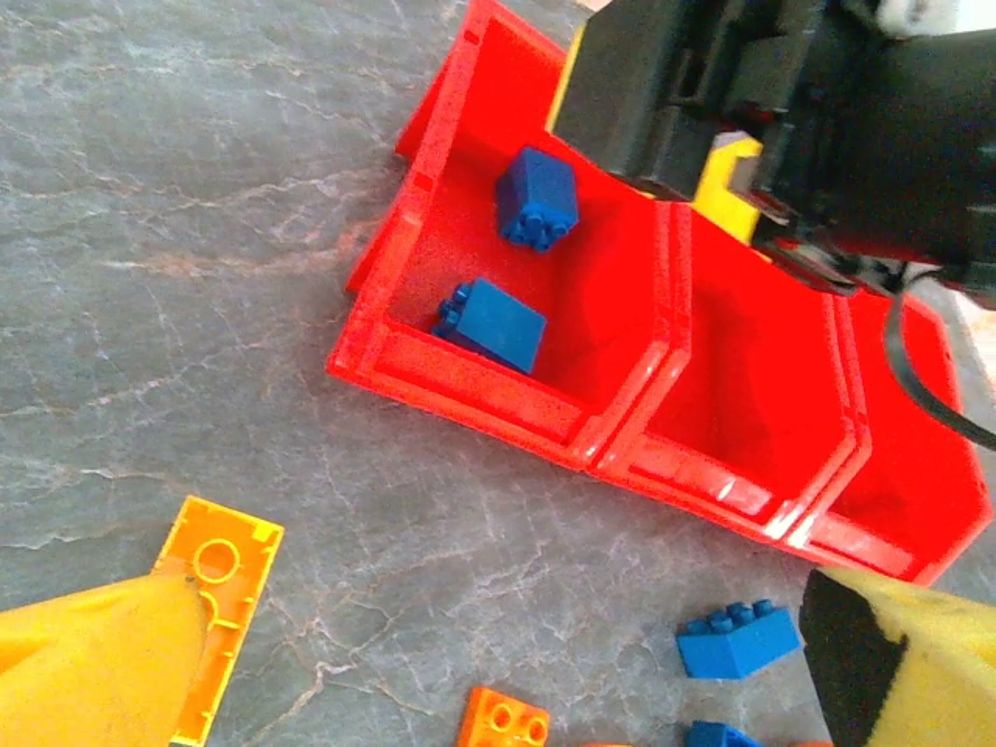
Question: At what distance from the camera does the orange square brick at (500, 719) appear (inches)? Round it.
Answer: 9 inches

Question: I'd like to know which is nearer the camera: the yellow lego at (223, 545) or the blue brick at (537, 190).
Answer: The yellow lego

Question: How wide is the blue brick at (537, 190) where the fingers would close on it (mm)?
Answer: 43 millimetres

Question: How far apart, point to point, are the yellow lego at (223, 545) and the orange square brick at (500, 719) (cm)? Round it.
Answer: 12 centimetres

